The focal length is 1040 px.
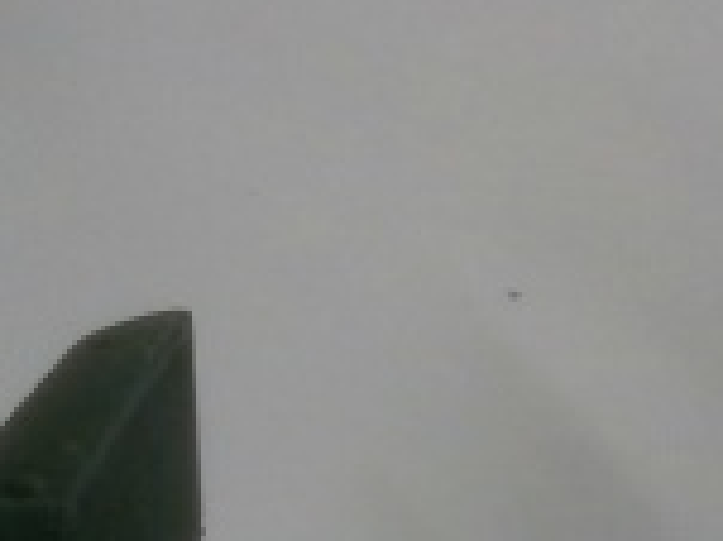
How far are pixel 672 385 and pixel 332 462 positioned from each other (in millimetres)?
65

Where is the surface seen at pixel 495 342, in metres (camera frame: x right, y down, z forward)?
(0.026, 0.014, 0.202)

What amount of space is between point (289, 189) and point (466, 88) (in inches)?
1.84

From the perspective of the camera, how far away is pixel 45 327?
22.0 cm

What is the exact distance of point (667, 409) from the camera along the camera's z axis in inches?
7.42

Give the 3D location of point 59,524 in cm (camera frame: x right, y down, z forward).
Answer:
(-2.0, 1.7, 6.8)

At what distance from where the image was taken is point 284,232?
0.22 metres

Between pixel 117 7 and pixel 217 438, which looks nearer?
pixel 217 438

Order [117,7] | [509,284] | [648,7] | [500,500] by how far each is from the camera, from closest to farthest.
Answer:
[500,500]
[509,284]
[648,7]
[117,7]

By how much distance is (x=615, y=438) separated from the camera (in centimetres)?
18.7

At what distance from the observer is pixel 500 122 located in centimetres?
23.2

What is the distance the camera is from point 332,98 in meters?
0.24

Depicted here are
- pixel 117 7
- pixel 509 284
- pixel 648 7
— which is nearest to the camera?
pixel 509 284

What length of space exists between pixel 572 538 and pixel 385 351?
0.05 meters

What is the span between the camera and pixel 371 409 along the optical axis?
0.649 feet

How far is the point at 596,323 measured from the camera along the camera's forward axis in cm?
20.1

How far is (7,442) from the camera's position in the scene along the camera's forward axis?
7.7 cm

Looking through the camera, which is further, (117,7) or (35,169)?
(117,7)

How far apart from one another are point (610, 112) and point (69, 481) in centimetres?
18.1

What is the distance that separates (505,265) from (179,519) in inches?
5.02

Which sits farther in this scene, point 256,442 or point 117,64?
point 117,64

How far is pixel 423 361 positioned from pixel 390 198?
40mm

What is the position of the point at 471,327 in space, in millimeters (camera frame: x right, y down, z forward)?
(22, 11, 204)
